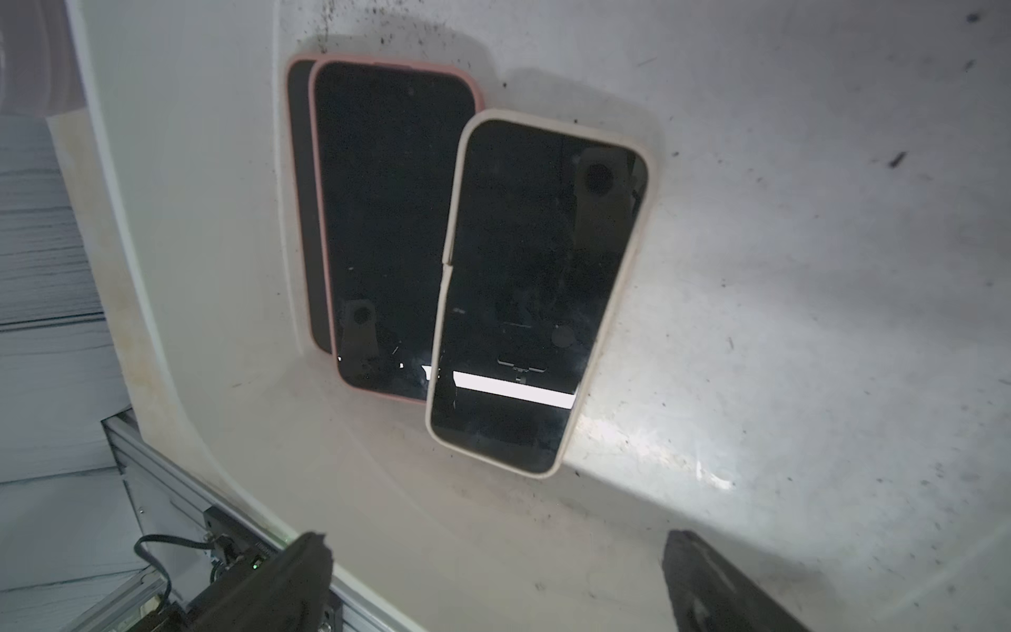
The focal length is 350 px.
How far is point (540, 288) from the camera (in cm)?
15.9
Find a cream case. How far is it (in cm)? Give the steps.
Location: (536, 289)
Edges: (485, 461), (563, 129)
Size in the image = √((563 - 485)² + (461 - 129)²) = 341 px
Physical size ≈ 16.1 cm
Distance from the camera = focal length · physical size / size in the image = 350 · 16.1 / 341 = 16.5 cm
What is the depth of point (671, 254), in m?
0.139
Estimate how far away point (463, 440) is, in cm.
20.5
